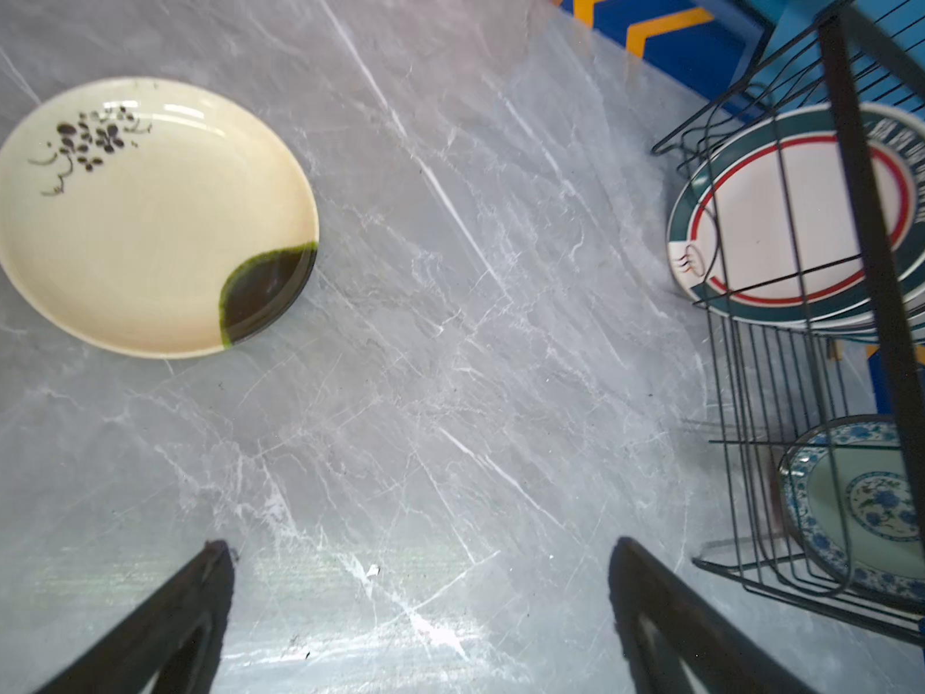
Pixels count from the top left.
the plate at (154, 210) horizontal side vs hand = left
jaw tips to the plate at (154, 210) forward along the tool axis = 170 millimetres
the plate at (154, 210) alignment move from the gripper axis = 151 millimetres left, then 50 millimetres up
